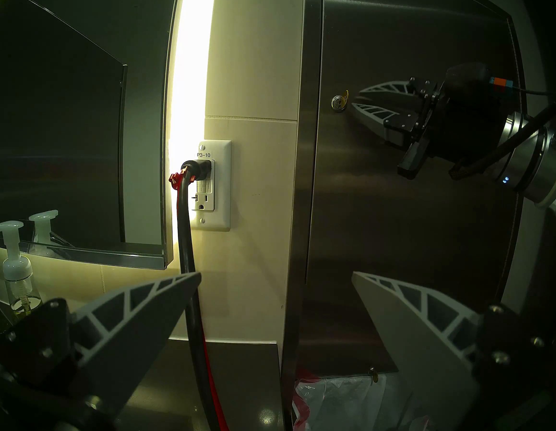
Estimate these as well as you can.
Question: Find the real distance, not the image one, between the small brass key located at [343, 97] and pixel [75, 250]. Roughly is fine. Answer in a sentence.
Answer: The estimated distance from pixel [75, 250] to the small brass key located at [343, 97] is 45cm.

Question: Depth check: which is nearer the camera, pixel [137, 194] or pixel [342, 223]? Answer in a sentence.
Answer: In the comparison between pixel [137, 194] and pixel [342, 223], the closer to the camera is pixel [137, 194].

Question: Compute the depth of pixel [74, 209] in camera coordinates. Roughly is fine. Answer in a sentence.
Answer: Relative to the camera, pixel [74, 209] sits at a depth of 30cm.

